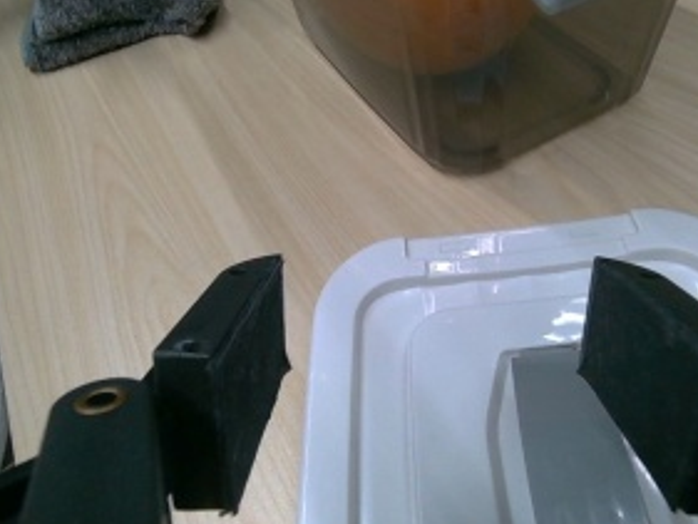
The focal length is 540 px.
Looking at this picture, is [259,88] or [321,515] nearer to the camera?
[321,515]

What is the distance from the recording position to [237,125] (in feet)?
1.019

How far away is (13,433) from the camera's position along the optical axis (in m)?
0.218

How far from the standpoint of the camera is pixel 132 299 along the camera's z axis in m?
0.247

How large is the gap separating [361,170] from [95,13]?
9.13 inches

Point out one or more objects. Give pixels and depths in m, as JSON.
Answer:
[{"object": "grey handle", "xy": [582, 465], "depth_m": 0.158}]

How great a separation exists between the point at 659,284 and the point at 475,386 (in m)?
0.104

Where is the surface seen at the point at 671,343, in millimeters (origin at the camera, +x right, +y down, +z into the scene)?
(45, 11, 72)

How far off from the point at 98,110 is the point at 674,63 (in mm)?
340

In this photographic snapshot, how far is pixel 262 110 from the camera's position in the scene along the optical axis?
0.315 metres

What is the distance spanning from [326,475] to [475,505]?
0.047 m

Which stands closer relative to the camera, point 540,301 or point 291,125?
point 540,301

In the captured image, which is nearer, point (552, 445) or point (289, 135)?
point (552, 445)

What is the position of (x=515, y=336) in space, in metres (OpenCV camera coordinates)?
(0.059, 0.026, 0.188)

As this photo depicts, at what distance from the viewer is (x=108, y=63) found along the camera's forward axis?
1.243ft

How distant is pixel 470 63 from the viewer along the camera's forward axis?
200mm

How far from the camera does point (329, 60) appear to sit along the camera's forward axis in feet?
1.101

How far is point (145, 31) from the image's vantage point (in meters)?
0.384
